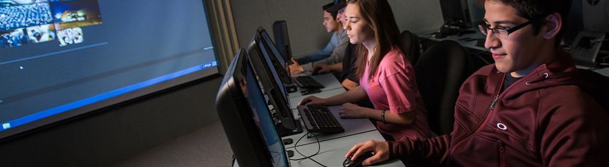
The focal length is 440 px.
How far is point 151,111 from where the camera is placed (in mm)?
3912

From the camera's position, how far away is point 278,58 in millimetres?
2920

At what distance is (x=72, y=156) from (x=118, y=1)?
52.2 inches

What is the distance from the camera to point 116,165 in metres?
3.62

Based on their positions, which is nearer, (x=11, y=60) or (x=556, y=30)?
(x=556, y=30)

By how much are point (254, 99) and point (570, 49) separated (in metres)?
2.31

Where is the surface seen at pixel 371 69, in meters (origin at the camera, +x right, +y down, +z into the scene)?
(0.33, -0.07, 2.15)

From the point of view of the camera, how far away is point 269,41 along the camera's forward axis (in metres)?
2.90

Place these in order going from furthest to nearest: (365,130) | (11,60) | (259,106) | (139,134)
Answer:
1. (139,134)
2. (11,60)
3. (365,130)
4. (259,106)

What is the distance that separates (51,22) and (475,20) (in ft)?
14.6

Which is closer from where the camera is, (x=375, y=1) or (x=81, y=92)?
(x=375, y=1)

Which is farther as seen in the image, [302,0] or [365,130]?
[302,0]

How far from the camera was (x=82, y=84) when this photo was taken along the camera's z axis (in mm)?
3452

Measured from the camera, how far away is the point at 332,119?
2021 millimetres

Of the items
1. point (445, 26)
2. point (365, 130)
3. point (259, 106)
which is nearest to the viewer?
point (259, 106)

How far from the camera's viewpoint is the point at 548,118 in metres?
1.06

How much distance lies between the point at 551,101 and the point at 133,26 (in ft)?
11.5

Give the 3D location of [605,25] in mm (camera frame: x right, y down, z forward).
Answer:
(1613, -311, 2393)

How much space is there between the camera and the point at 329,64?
394cm

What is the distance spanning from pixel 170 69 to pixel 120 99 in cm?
56

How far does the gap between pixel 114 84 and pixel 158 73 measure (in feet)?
1.43

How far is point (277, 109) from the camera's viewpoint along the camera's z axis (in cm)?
164

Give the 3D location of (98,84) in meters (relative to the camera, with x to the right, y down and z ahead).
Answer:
(-1.69, 0.01, 3.56)
